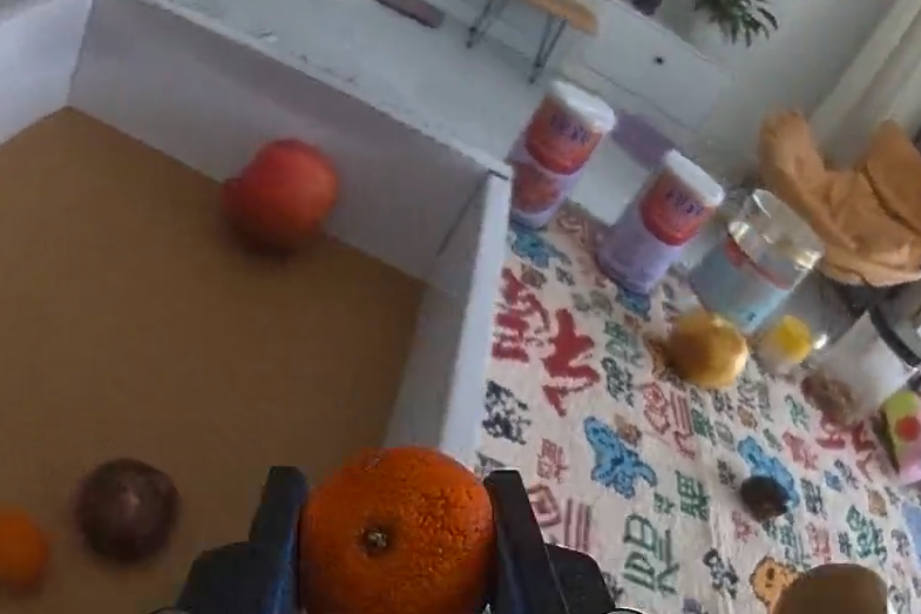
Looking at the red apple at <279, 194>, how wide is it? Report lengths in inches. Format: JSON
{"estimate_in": 2.9}

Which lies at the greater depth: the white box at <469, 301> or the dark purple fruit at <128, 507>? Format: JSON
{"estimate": "white box"}

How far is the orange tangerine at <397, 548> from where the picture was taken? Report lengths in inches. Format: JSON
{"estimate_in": 3.9}

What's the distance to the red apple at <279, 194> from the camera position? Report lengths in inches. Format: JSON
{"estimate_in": 16.0}

